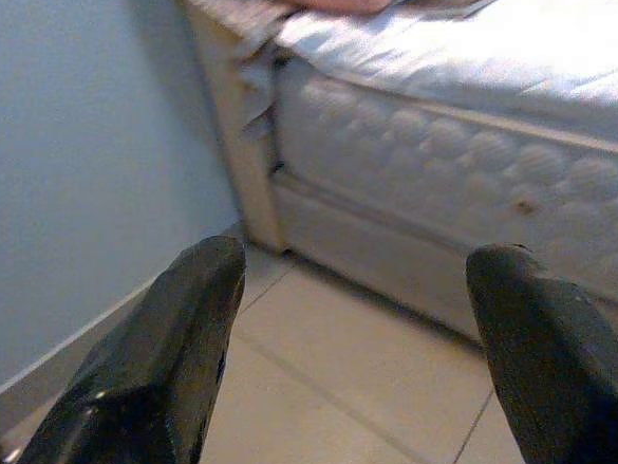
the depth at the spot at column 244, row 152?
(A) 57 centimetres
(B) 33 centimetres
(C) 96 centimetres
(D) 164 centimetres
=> (C)
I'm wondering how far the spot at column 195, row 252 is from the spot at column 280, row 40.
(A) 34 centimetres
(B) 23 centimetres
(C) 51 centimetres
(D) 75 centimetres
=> (D)
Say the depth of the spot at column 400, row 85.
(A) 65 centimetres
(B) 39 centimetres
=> (A)
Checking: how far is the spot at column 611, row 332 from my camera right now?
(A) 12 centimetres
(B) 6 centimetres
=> (B)
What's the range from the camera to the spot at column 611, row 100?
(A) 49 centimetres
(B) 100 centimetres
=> (A)
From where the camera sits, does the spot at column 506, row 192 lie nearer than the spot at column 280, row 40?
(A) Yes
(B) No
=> (A)
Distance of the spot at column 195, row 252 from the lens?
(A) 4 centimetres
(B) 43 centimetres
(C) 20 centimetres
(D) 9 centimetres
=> (D)
